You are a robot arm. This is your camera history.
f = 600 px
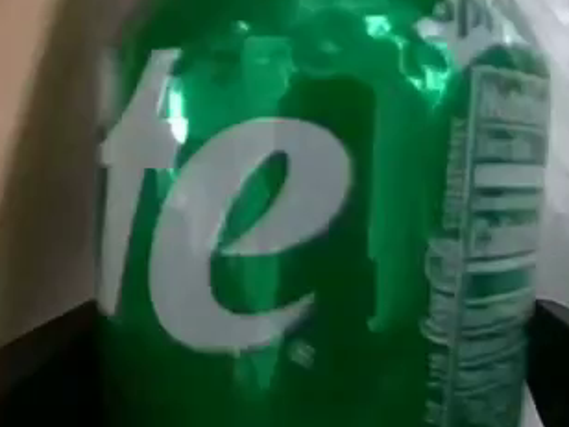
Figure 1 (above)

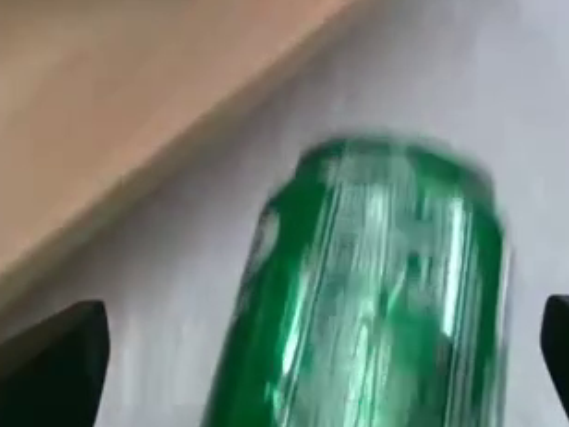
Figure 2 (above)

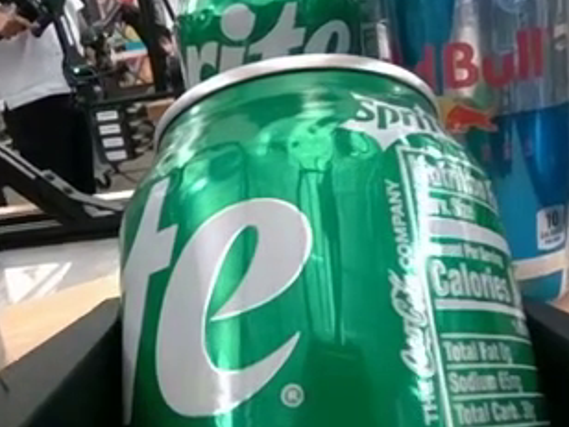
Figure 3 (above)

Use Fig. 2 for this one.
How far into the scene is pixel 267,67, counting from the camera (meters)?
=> Somewhere near 0.173 m.
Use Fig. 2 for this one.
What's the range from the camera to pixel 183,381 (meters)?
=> Approximately 0.179 m.
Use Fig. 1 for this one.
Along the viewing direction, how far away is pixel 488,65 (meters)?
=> It's 0.075 m away.
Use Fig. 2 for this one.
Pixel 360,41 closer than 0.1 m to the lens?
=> no
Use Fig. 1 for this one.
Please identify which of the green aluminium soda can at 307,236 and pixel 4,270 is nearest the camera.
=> That's the green aluminium soda can at 307,236.
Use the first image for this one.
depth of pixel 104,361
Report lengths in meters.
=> About 0.082 m from the camera.
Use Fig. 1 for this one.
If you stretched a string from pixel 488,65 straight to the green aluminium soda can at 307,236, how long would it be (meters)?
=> Estimated: 0.031 m.
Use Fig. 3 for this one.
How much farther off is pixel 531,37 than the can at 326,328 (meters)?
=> Pixel 531,37 sits 0.105 m further back.
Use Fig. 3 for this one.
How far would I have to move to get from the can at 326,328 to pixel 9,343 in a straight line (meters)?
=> Best guess: 0.202 m.
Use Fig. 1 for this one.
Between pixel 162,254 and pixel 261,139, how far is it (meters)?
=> I get 0.018 m.
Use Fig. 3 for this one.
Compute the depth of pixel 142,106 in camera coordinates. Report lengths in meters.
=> Its depth is about 1.846 m.
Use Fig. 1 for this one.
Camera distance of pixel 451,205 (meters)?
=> About 0.073 m from the camera.
